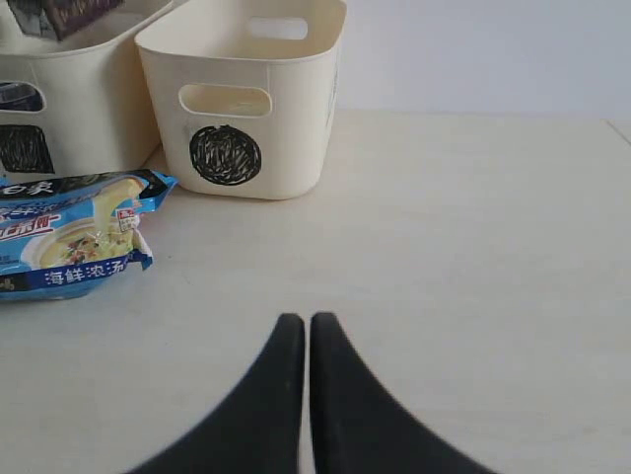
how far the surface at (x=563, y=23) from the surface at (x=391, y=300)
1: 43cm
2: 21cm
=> 1: 43cm
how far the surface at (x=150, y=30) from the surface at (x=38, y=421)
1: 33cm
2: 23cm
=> 1: 33cm
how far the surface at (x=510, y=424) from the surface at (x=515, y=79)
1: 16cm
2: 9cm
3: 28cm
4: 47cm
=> 4: 47cm
